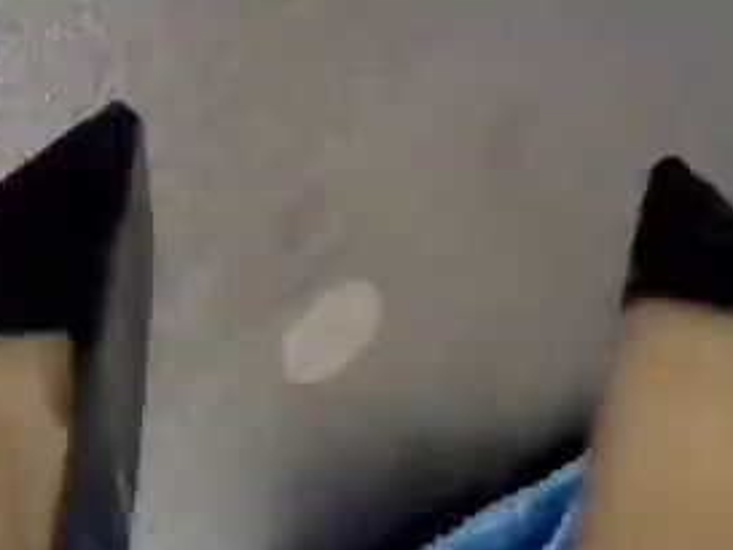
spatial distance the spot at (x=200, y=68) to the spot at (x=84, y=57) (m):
0.010
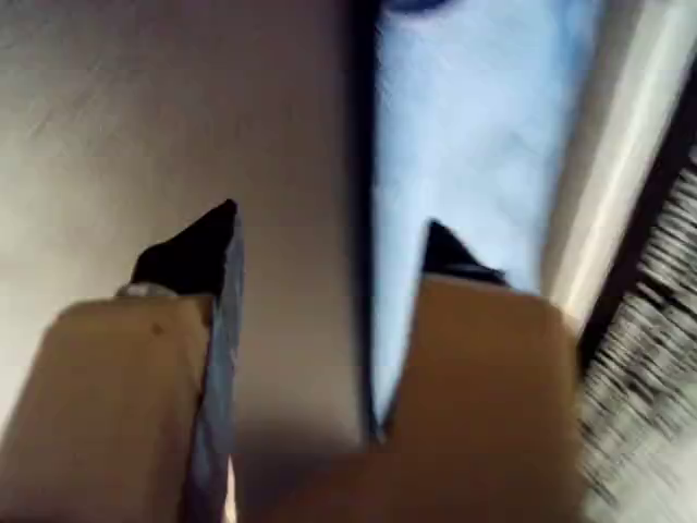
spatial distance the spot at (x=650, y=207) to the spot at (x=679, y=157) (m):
0.069
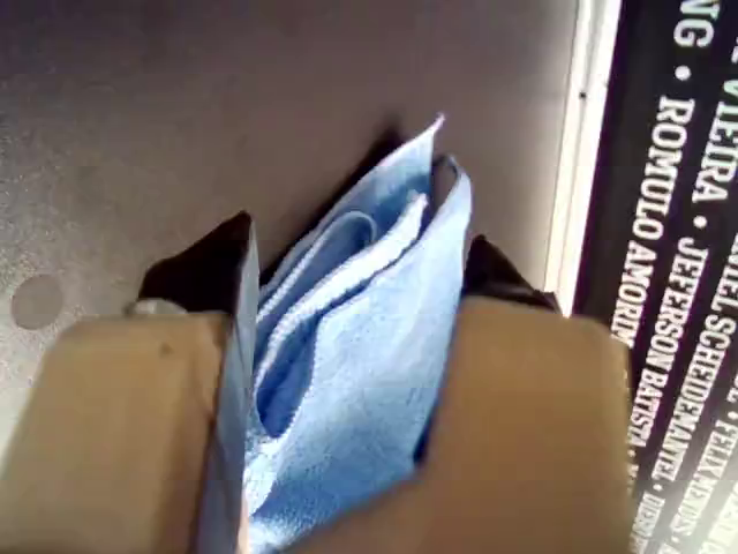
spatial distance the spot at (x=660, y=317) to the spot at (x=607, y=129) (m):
0.231
